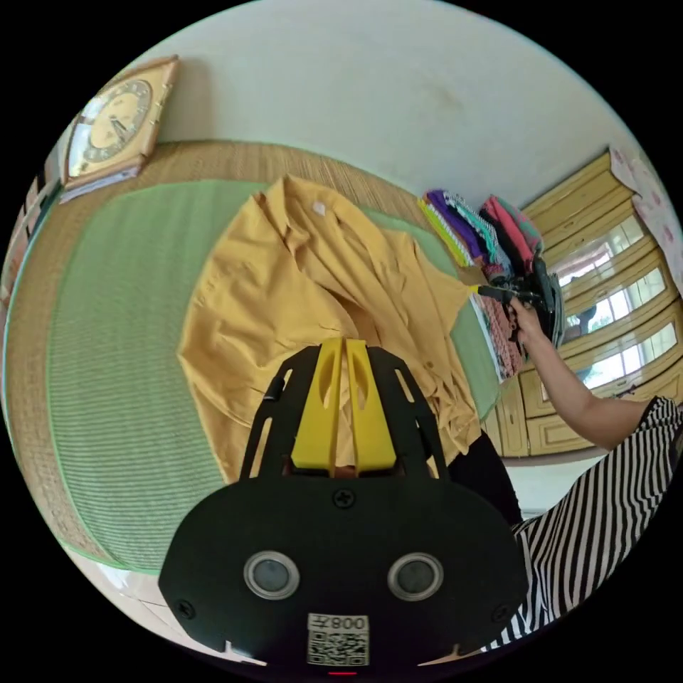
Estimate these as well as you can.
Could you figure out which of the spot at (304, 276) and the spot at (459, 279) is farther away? spot at (459, 279)
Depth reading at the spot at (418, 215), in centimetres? 58
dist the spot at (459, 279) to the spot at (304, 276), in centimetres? 54
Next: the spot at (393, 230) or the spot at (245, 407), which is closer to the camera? spot at (245, 407)
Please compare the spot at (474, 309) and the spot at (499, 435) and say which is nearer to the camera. spot at (474, 309)
